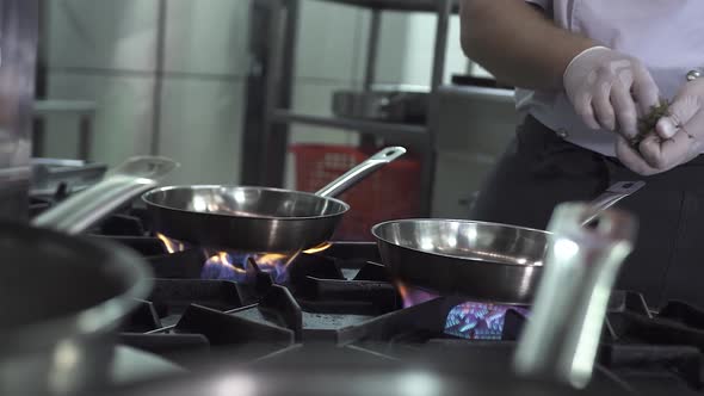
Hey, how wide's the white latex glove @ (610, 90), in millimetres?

112 millimetres

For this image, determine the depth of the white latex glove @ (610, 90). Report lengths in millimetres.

1820 millimetres

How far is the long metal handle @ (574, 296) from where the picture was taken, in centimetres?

104.5 centimetres

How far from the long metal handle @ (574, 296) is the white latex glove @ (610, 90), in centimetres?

82.7 centimetres

